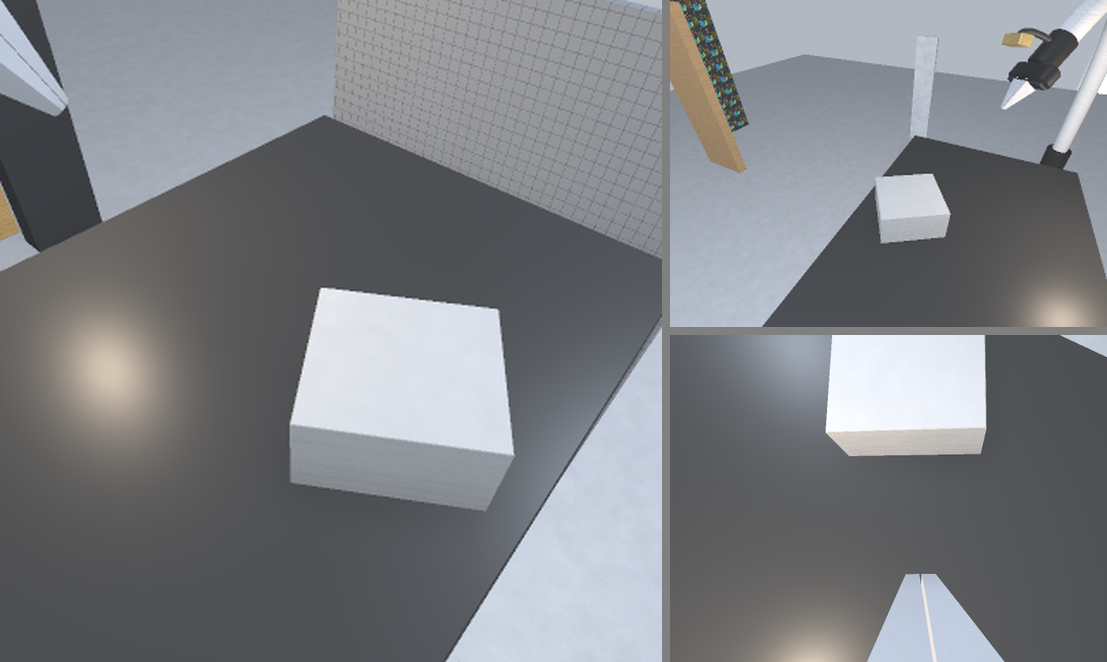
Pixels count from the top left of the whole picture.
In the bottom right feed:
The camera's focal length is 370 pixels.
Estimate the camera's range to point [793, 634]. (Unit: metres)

Around 0.459 m.

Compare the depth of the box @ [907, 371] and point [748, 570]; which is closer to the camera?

The box @ [907, 371].

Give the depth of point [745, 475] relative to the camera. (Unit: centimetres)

Around 50.7 cm.

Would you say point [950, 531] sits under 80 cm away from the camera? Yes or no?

Yes.

